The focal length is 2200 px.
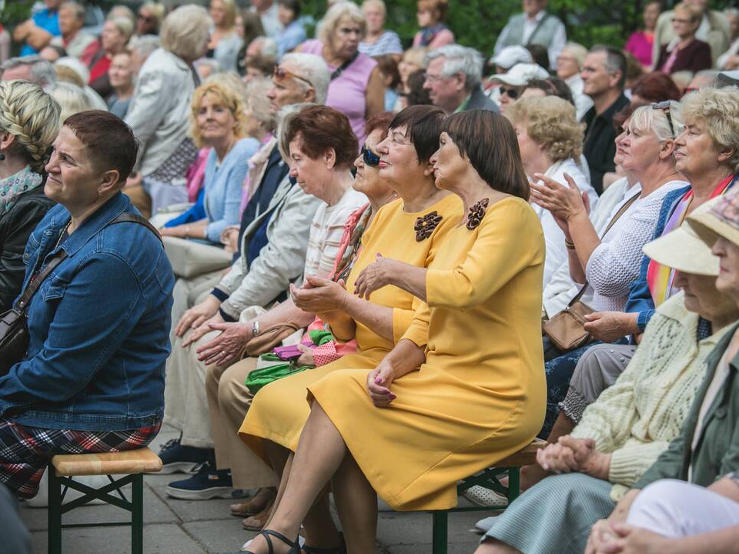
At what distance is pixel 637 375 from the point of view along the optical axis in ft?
22.6

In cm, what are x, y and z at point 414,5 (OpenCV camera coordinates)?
(60, -360, 2912)

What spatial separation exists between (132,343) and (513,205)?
1.70 meters

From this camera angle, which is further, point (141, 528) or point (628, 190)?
point (628, 190)

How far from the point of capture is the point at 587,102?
707 inches

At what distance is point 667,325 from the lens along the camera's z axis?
688cm

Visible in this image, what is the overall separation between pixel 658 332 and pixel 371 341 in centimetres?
246

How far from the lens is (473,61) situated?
15.4m

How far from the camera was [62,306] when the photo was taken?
323 inches

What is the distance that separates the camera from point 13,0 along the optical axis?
1281 inches

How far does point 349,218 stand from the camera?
1020 cm

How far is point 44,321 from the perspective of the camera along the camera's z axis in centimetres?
837

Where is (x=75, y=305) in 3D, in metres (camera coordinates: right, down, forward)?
(-1.09, 0.10, 8.16)

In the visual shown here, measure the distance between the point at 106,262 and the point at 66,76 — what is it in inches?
443

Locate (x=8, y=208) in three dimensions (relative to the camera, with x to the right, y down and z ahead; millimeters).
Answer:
(-1610, -307, 9795)

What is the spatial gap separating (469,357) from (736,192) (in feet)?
6.91

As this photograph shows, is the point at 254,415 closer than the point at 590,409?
No

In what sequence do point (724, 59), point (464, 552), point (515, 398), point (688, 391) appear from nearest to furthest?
point (688, 391), point (515, 398), point (464, 552), point (724, 59)

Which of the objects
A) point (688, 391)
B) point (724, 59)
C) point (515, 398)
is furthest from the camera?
point (724, 59)

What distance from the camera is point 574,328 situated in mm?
9278

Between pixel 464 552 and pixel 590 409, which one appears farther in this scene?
pixel 464 552

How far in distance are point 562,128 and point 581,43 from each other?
15250 mm

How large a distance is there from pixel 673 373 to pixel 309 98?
24.2ft
